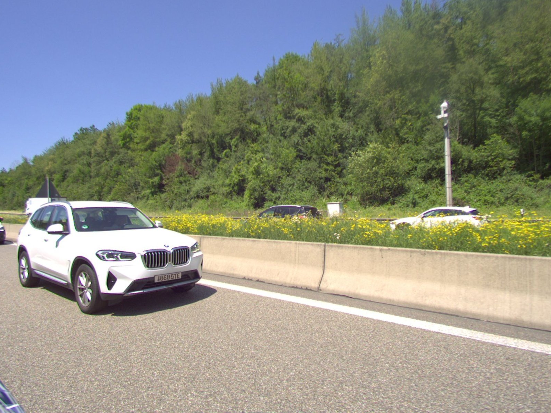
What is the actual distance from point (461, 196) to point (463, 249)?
26496 millimetres

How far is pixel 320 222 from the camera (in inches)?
281

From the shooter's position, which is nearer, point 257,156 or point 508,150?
point 508,150

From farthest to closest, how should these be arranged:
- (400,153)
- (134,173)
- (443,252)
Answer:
(134,173), (400,153), (443,252)

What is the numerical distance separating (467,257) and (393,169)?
27985 mm

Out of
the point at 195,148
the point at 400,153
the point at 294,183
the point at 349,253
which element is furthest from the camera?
the point at 195,148

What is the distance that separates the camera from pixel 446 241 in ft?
17.3

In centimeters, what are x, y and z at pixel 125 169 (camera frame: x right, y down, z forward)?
(-3248, -788, 7273)

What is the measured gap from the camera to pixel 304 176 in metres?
40.5

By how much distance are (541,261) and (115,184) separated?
76274 mm

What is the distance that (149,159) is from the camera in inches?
2486

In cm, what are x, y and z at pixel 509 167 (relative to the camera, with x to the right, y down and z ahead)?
(1935, -318, 2959)

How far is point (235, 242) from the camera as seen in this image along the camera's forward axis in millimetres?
7611

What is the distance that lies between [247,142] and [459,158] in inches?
1468

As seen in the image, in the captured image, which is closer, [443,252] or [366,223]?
[443,252]

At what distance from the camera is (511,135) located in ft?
109

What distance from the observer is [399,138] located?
3803 centimetres

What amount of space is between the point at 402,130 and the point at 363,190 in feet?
34.7

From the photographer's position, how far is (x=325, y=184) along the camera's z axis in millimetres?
38679

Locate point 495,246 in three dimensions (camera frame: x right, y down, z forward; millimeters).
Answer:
(3071, 547, 4991)

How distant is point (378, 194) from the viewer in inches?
1235

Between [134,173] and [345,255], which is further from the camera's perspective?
[134,173]

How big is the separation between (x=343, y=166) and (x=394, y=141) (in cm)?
686
